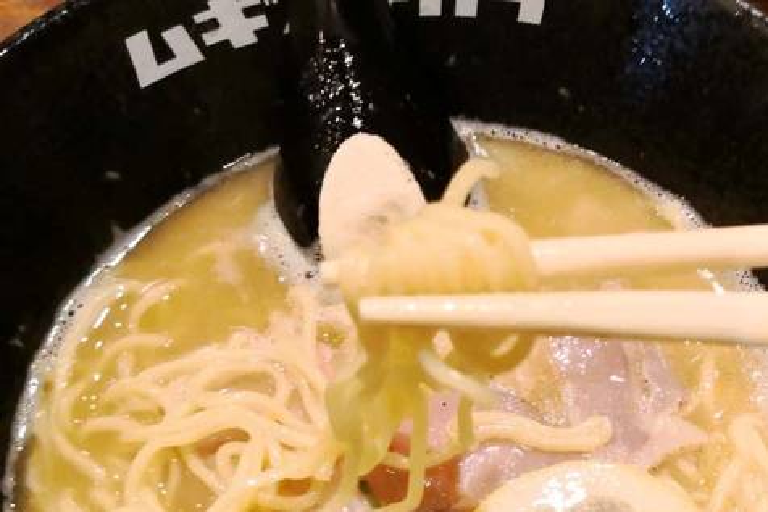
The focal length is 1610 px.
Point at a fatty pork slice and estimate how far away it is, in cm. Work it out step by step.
Position in the image: (583, 398)
Endpoints: (438, 423), (676, 381)
Size in the image = sqrt((676 - 438)^2 + (423 - 381)^2) = 242 px
Physical size ≈ 4.8 cm
Depth = focal length * physical size / size in the image = 1610 * 4.8 / 242 = 31.9 cm
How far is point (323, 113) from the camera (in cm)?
33.1
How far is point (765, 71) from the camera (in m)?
0.311
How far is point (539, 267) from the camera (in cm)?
23.7
